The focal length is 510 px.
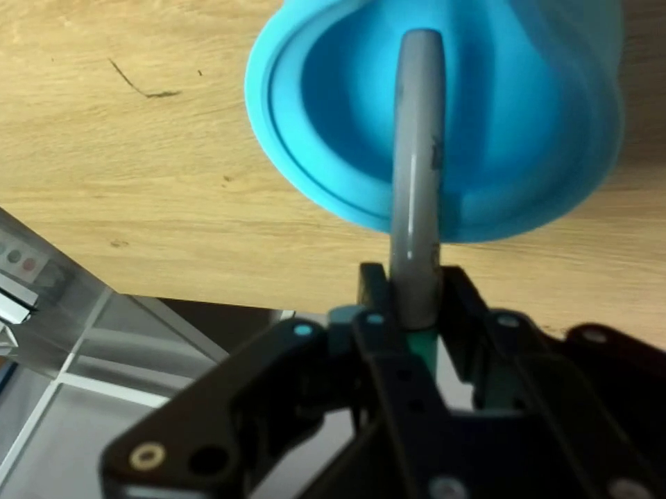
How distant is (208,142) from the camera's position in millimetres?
291

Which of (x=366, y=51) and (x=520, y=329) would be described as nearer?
(x=520, y=329)

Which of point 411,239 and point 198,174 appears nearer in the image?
point 411,239

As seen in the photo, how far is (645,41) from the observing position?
0.176 m

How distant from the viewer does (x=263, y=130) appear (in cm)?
15.7

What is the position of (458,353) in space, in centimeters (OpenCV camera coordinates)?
(3.6, 3.0, 14.6)

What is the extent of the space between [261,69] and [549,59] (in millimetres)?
70

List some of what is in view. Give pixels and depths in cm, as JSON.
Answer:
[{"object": "teal-blue bowl", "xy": [271, 118], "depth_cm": 15.4}, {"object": "marker", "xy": [419, 153], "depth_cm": 14.8}]

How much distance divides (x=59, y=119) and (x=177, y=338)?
429mm

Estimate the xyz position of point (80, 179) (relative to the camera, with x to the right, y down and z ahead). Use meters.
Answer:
(-0.189, -0.053, 0.373)

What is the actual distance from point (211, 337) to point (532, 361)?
69.1 centimetres

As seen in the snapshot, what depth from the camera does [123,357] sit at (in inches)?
39.58

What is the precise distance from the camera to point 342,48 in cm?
17.0

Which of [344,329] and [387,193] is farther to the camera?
[387,193]

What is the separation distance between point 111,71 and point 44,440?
1.010 metres

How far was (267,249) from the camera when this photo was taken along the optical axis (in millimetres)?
382

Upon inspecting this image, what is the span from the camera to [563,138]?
134mm

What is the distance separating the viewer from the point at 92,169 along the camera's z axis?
356mm
